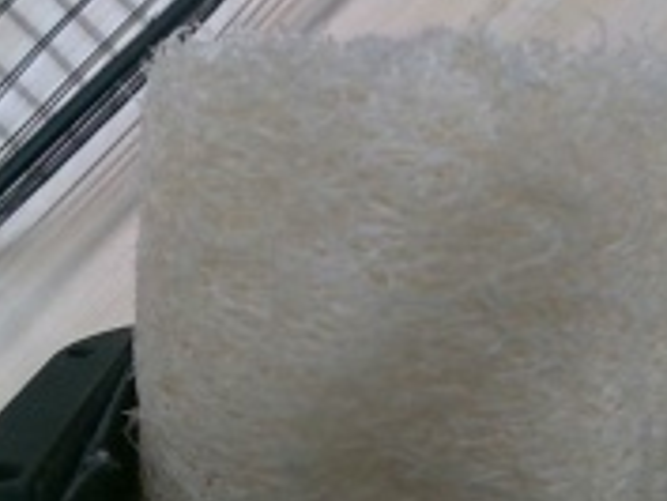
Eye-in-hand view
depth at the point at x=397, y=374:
7.0cm
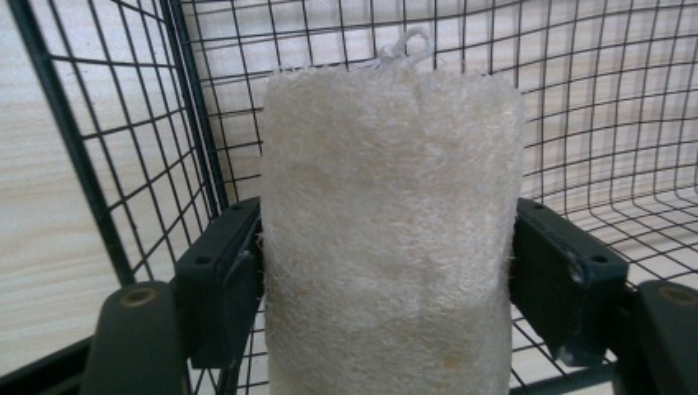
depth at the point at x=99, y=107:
13.0cm
